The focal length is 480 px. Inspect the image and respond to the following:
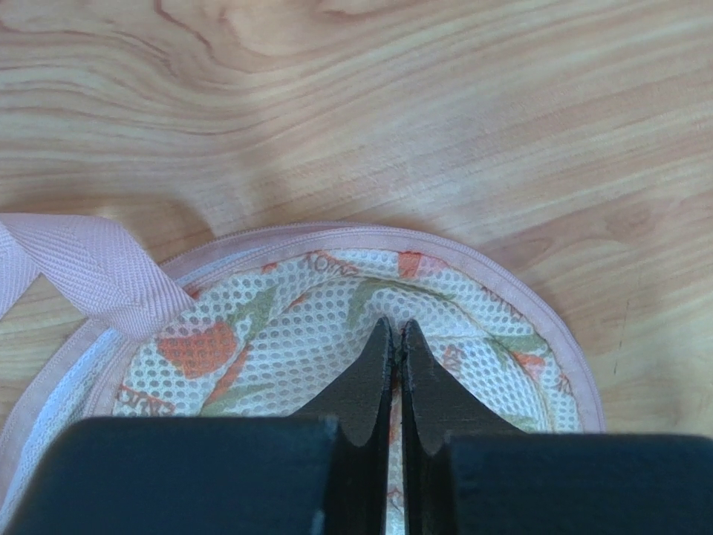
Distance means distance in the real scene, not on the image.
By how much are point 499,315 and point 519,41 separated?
0.291ft

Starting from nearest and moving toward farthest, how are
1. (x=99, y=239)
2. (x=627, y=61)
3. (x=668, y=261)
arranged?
(x=99, y=239)
(x=627, y=61)
(x=668, y=261)

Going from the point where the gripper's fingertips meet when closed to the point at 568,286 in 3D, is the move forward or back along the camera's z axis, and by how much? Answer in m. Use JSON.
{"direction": "forward", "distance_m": 0.027}

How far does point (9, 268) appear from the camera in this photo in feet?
0.470

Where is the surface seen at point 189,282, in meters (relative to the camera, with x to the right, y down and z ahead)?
(-0.048, 0.004, 0.146)

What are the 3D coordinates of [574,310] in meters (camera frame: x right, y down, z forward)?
(0.084, 0.017, 0.178)

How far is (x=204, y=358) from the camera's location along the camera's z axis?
0.151 m

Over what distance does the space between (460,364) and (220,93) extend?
0.364ft

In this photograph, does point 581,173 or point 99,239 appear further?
point 581,173

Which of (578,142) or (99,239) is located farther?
(578,142)

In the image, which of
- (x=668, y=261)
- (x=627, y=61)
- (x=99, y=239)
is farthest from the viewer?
(x=668, y=261)

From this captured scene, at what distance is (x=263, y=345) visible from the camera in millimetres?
153

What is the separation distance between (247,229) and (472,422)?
100mm

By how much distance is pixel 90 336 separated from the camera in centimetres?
15.2

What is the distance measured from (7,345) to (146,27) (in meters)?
0.102

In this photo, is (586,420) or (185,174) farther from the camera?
(586,420)

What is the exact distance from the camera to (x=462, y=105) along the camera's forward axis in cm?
15.2

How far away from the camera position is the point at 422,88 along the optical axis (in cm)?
14.9

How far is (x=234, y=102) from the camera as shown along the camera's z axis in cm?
14.4

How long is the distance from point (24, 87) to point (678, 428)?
270mm

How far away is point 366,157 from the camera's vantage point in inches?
6.01

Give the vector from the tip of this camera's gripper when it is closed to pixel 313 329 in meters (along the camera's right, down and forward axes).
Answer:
(-0.026, -0.001, 0.005)

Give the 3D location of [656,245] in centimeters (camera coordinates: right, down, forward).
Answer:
(11.6, -0.9, 17.6)

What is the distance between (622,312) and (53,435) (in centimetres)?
20.3

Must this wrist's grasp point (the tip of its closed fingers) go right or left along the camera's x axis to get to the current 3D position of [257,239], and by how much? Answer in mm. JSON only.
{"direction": "left", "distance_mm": 43}

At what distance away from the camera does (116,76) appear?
13.8cm

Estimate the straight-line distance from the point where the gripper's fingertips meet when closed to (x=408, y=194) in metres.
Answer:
0.045
